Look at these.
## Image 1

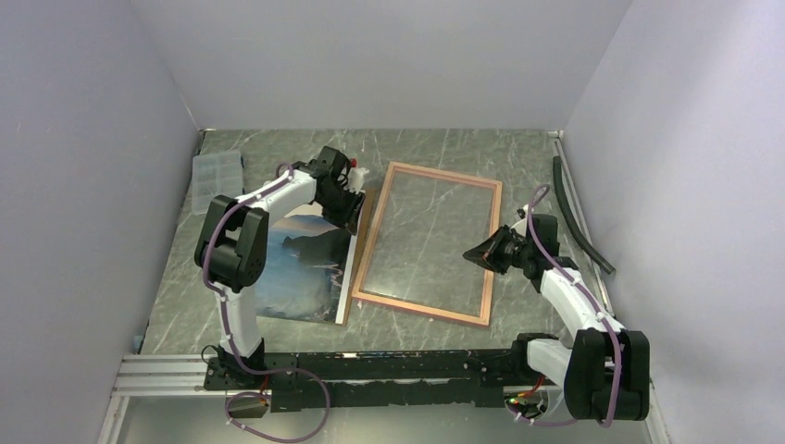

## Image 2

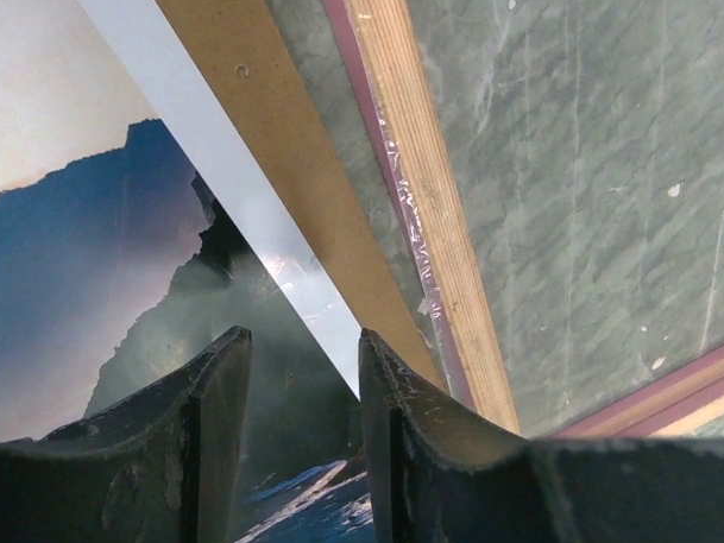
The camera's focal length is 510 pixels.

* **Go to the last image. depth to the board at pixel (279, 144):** 0.15 meters
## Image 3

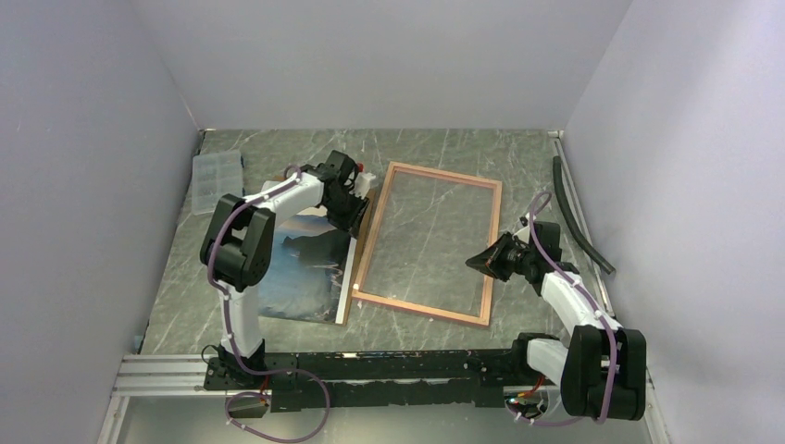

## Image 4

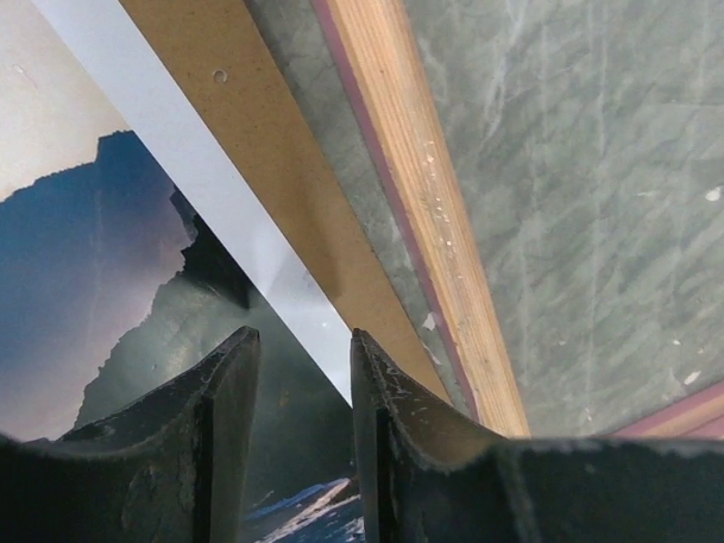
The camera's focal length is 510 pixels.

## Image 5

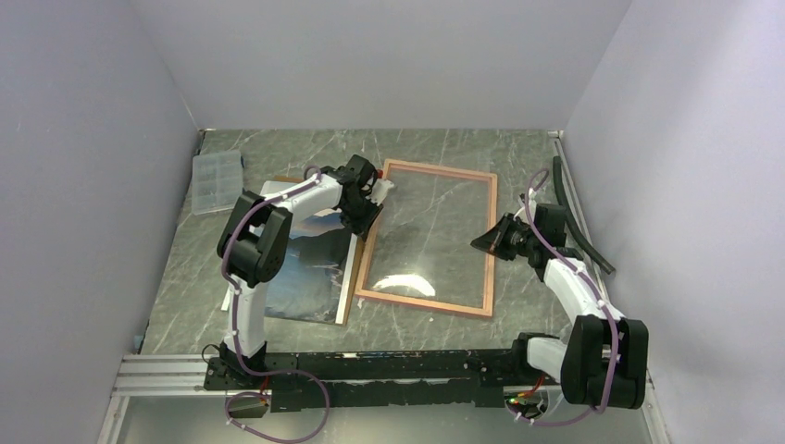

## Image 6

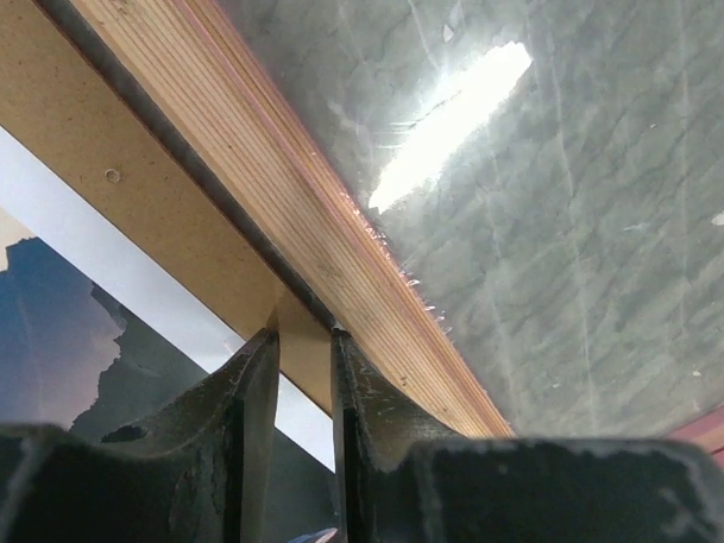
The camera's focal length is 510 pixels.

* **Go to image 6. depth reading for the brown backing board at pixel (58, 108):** 0.11 meters
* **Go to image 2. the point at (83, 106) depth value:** 0.13 meters
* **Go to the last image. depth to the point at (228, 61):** 0.11 meters
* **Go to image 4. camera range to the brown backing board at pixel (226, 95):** 0.13 meters
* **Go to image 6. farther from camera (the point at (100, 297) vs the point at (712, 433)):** the point at (712, 433)
